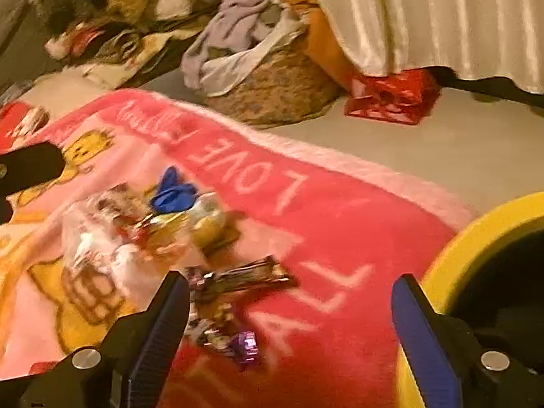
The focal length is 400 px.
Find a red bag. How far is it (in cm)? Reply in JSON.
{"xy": [402, 97], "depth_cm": 141.6}
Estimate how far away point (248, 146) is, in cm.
46.2
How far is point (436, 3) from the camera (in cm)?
123.6
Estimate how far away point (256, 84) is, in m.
1.467
